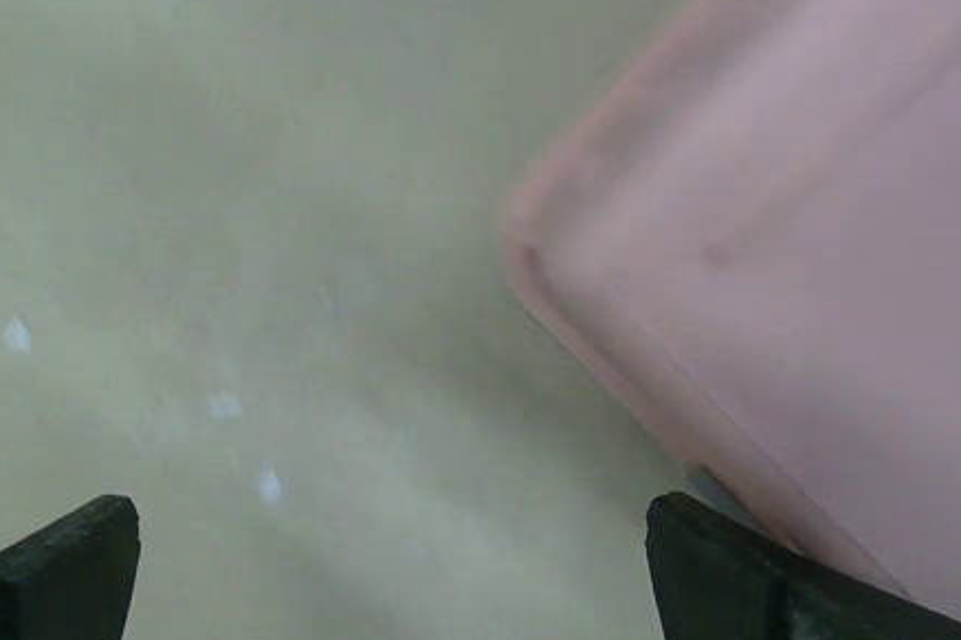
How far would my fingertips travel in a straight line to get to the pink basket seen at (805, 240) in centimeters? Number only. 10.1
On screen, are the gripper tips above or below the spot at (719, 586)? above
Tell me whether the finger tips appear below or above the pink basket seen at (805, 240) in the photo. below
